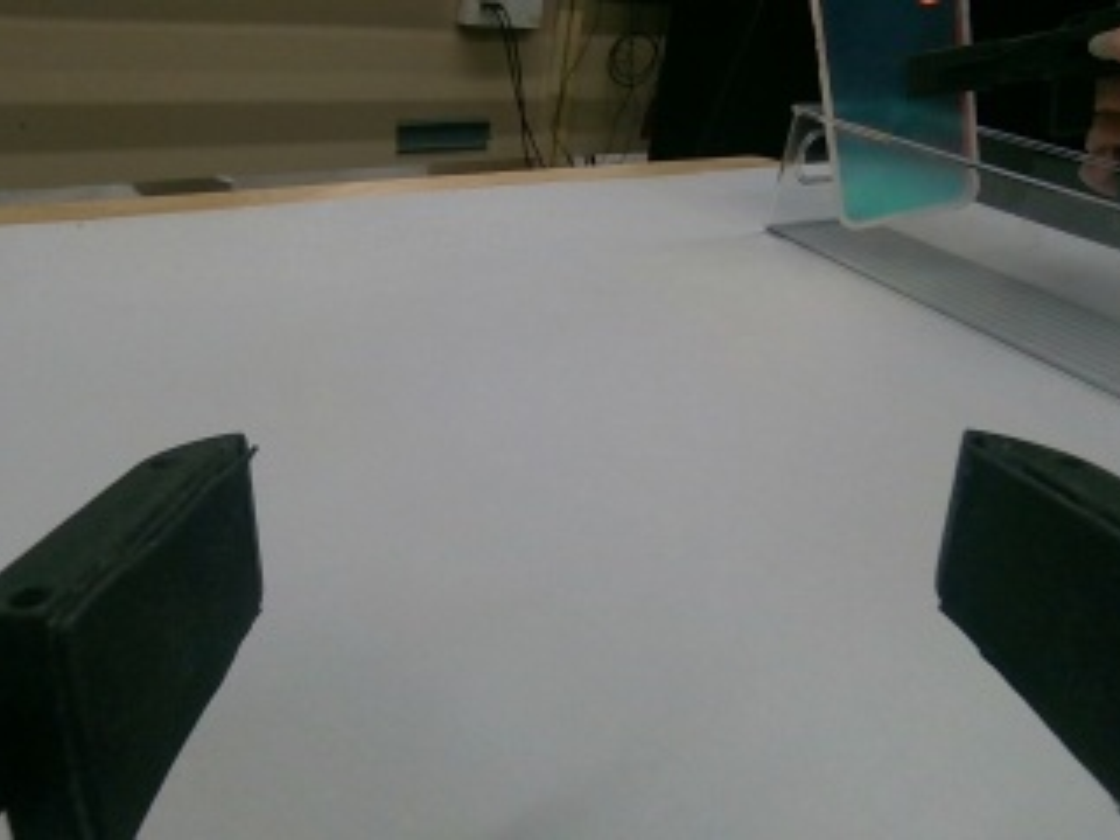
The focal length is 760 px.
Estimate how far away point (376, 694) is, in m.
0.165
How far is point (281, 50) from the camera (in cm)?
132.3
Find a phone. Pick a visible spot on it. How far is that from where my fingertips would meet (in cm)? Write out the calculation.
Where the fingertips would meet: at (580, 470), depth ≈ 11.4 cm
Phone: at (897, 183), depth ≈ 40.2 cm
Ahead = object depth - fingertip depth = 40.2 - 11.4 = 28.8 cm
Right of the fingertips ≈ 19.4 cm
Down from the fingertips ≈ -13.3 cm
Straight-line distance = sqrt(ahead^2 + right^2 + down^2) = sqrt(28.8^2 + 19.4^2 + (-13.3)^2) = 37.2 cm
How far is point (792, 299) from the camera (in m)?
0.379
